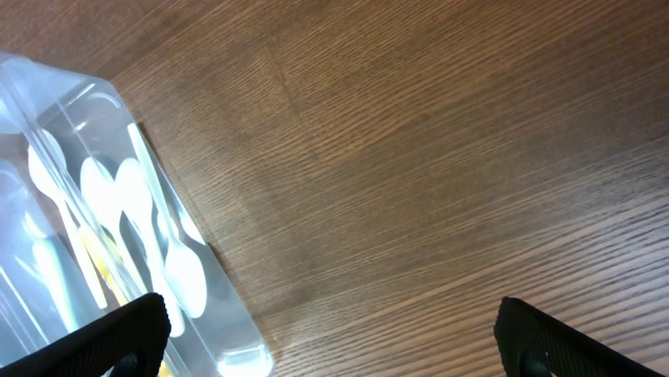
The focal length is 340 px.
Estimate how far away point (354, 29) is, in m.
0.239
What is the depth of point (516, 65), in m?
0.223
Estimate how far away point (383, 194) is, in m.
0.253
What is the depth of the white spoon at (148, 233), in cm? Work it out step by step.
Physical span ≈ 15.2 cm
Edge pixels: (122, 162), (183, 326)
Apparent span = sqrt((183 - 122)^2 + (326 - 162)^2) = 175 px
Distance from the camera = focal length * physical span / apparent span = 340 * 15.2 / 175 = 29.5 cm
